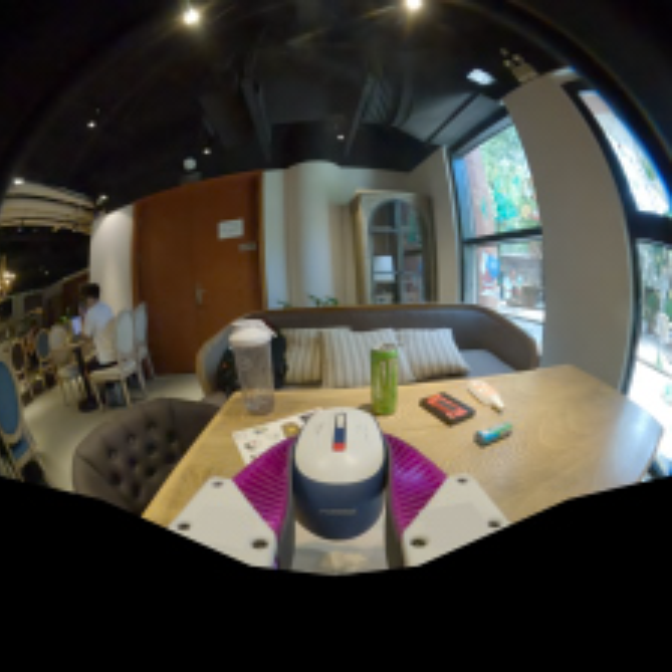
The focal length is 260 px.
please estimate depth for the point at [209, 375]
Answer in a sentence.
That's 121 cm.
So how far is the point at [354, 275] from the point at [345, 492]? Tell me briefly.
Around 302 cm.
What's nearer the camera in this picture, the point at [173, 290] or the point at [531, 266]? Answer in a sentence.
The nearer one is the point at [531, 266].
